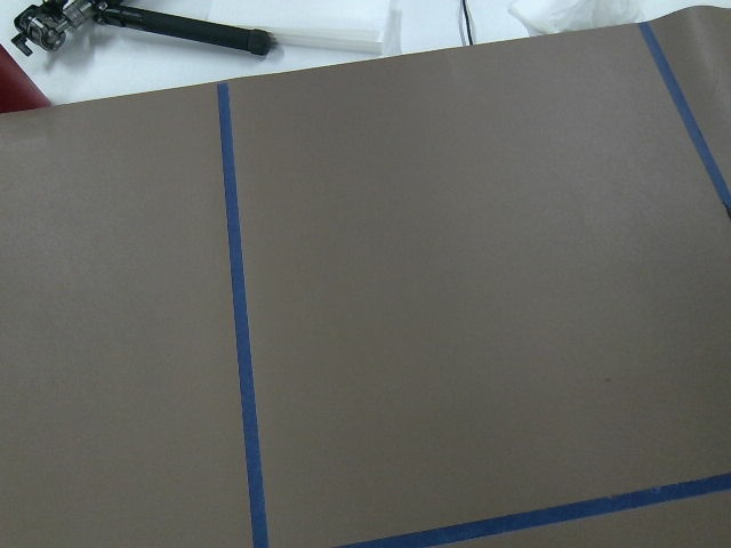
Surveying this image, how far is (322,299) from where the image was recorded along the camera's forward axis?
0.411 meters

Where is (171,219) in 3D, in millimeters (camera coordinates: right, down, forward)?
(-160, -47, 438)

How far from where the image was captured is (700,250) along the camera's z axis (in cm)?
41.9

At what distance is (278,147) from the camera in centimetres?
46.0

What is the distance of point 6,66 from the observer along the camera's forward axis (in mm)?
511

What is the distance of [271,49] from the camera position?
2.047ft

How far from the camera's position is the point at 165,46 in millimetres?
625

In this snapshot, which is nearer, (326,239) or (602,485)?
(602,485)

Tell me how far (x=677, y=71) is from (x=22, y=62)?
70.0cm

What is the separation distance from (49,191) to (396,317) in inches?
12.33

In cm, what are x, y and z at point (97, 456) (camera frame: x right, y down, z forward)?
(-18.9, 12.7, 37.4)

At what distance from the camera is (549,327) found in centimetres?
40.0

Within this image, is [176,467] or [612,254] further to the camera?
[612,254]

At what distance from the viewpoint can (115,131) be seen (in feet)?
1.540

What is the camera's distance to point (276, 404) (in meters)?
0.384

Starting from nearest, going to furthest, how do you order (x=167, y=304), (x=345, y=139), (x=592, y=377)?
(x=592, y=377), (x=167, y=304), (x=345, y=139)

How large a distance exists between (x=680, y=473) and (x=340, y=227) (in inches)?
11.86

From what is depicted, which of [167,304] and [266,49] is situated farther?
[266,49]

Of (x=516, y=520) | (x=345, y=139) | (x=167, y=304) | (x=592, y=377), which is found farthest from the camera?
(x=345, y=139)

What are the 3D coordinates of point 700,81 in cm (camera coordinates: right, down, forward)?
(30.0, -17.5, 47.4)

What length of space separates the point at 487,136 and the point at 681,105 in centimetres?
17.6

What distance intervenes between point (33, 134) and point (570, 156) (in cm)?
47.0

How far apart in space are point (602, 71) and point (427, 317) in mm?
285
